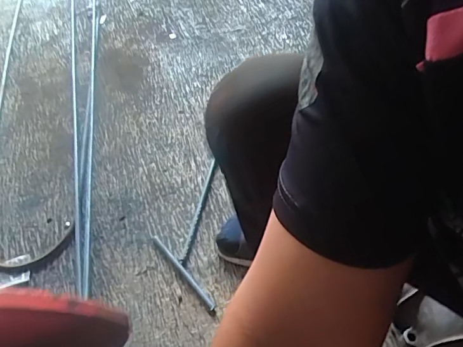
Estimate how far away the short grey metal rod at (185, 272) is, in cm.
73.2
